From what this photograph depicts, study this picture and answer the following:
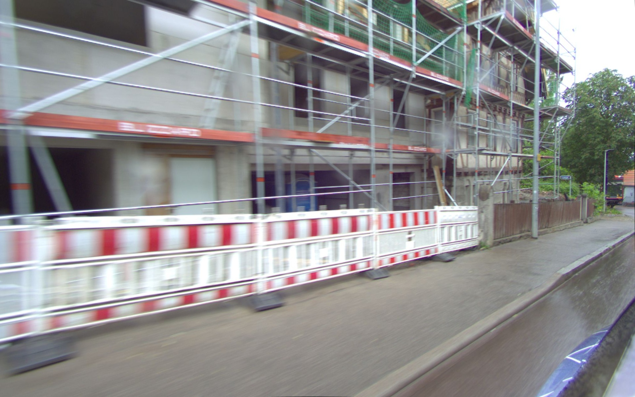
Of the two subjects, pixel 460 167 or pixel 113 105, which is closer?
pixel 113 105

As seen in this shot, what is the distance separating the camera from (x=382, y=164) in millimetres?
11688

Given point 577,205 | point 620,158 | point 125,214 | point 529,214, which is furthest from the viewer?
point 620,158

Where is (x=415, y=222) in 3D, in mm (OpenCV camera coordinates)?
(1967, 519, 6284)

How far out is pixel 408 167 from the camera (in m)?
12.7

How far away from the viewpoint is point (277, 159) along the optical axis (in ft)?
27.9

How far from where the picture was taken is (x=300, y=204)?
10.5m

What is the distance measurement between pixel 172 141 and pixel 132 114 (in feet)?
2.32

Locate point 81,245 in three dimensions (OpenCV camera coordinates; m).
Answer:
(-2.10, 0.44, 2.98)

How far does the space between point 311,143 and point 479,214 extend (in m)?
4.89

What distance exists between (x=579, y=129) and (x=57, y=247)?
123ft

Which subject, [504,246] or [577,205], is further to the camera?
[577,205]

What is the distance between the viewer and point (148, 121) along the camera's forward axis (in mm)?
5396

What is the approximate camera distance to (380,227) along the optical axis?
18.3ft

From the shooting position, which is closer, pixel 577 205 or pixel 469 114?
pixel 469 114

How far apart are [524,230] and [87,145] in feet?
37.9

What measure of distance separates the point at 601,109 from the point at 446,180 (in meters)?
24.2

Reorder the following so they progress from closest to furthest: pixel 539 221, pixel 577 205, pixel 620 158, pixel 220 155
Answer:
pixel 220 155, pixel 539 221, pixel 577 205, pixel 620 158

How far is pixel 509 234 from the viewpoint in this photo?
9.18 m

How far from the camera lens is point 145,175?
629cm

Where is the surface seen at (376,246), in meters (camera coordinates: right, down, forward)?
(1.76, 1.38, 9.15)

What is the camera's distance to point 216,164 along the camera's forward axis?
726 centimetres

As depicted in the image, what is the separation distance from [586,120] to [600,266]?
1166 inches
